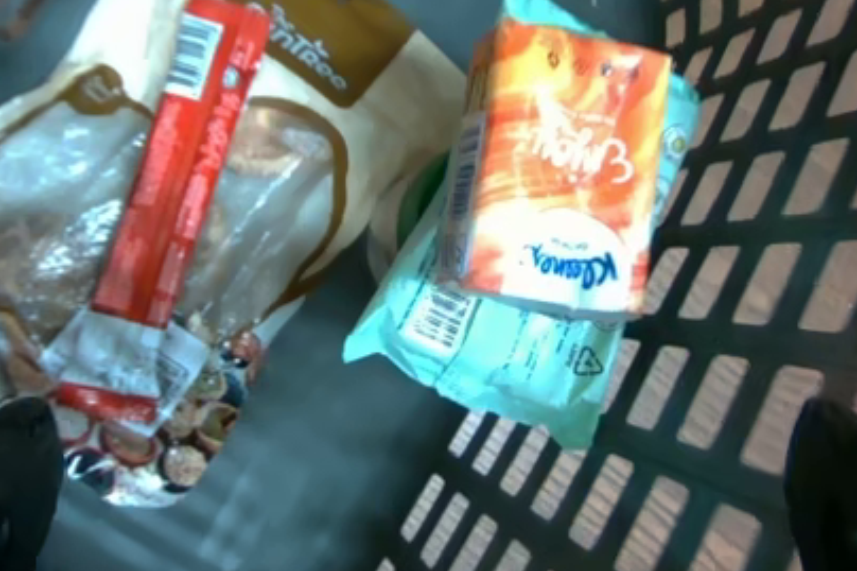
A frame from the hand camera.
Query: If the image centre were the origin and the x-axis pointed right, would the red stick packet @ (109, 381)'s x value be positive or negative?
[1] negative [2] positive
Result: 1
Query: A sideways reach starts at the orange packet @ (548, 226) and ends at the red stick packet @ (109, 381). Which image direction is that, left or right?
[1] right [2] left
Result: 2
Query: A scanner reads this picture one horizontal line at a time, beginning with the top line. Which of the orange packet @ (548, 226) or the red stick packet @ (109, 381) does it reach first?
[1] the red stick packet [2] the orange packet
Result: 2
